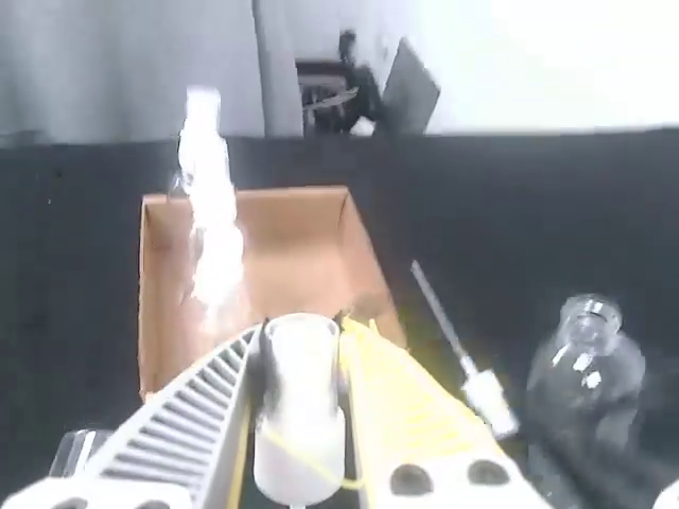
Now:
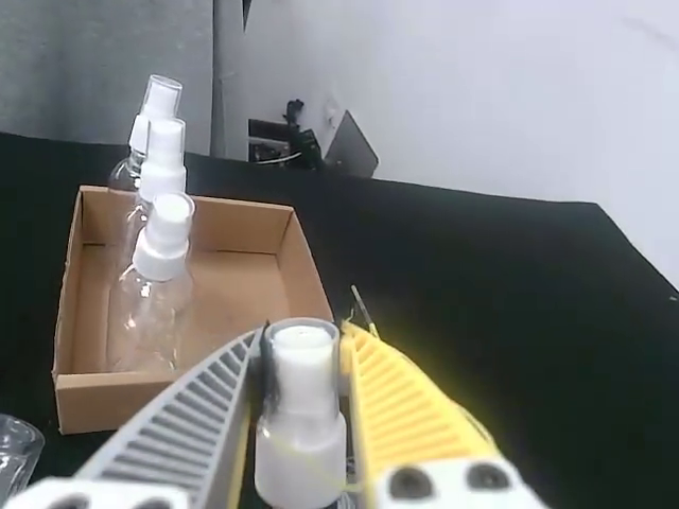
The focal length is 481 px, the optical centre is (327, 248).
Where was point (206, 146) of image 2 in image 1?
[260, 116]
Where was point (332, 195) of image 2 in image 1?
[388, 160]
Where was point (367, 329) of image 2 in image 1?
[432, 304]
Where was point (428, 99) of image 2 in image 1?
[490, 16]
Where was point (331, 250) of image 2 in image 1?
[391, 223]
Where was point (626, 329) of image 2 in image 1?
out of view
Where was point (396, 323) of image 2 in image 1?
[462, 295]
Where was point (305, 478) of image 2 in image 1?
moved
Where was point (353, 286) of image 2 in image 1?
[415, 263]
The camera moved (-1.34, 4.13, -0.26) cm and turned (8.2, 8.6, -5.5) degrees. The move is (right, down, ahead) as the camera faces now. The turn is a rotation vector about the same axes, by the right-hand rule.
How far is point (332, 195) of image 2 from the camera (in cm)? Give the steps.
Match in image 1: (388, 160)
Lens distortion: small
Corrected for the turn = (388, 160) rotated by (-8.2, -8.6, 5.5) degrees = (320, 233)
Disparity in y = 233 − 195 = 38 px
Pixels from centre = 233 − 248 = -15 px
Depth = (focal length × move down − pixels from centre × move ahead) / disparity = (481 × 4.13 − (-15) × (-0.26)) / 38 = (1986.53 − 3.9) / 38 = 1982.63 / 38 = 52.2 cm
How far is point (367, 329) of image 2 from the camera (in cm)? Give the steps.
Match in image 1: (432, 304)
Lens distortion: small
Corrected for the turn = (432, 304) rotated by (-8.2, -8.6, 5.5) degrees = (351, 380)
Disparity in y = 380 − 329 = 51 px
Pixels from centre = 380 − 248 = 132 px
Depth = (focal length × move down − pixels from centre × move ahead) / disparity = (481 × 4.13 − 132 × (-0.26)) / 51 = (1986.53 − (-34.32)) / 51 = 2020.85 / 51 = 39.6 cm
